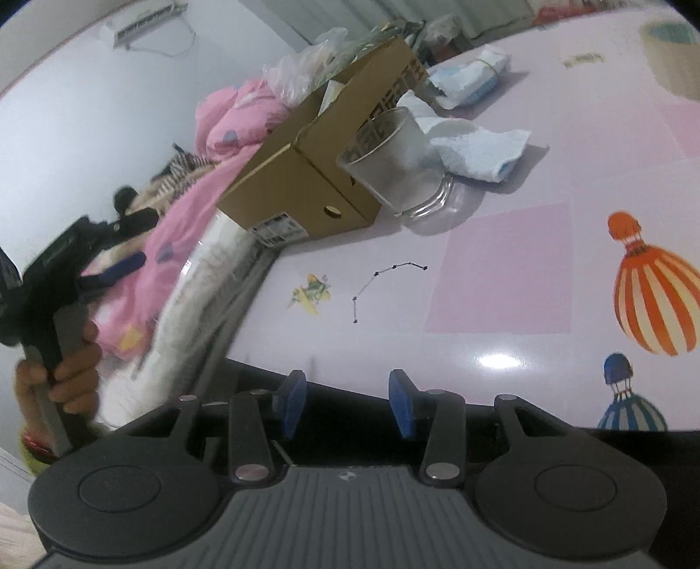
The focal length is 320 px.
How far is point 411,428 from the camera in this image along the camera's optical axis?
87mm

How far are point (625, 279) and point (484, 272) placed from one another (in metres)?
0.09

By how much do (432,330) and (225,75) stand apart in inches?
131.16

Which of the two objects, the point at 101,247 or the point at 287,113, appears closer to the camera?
the point at 101,247

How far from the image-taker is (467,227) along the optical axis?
0.727ft

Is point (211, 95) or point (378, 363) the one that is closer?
point (378, 363)

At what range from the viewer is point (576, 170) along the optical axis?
173mm

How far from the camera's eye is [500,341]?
158mm

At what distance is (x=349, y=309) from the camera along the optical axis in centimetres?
26.1

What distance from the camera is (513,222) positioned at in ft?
0.64

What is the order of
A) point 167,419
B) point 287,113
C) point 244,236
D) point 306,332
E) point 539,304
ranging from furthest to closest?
point 287,113
point 244,236
point 306,332
point 539,304
point 167,419

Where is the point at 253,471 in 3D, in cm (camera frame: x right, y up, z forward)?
(-1.9, -3.4, 5.6)

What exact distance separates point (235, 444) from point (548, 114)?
12.90 inches

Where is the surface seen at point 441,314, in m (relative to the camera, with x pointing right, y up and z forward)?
(0.058, -0.009, 0.197)

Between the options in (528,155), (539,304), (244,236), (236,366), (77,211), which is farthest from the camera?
(77,211)

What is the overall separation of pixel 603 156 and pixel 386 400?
0.739 feet

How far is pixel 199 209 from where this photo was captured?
1.868ft

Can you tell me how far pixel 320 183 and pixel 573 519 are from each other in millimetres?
291

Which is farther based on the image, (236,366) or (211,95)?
(211,95)

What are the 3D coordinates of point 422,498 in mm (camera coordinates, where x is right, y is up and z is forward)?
(13, -35, 50)

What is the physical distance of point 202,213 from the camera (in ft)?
1.85

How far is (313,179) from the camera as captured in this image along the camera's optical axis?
0.28 metres

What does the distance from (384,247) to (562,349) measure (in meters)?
0.18
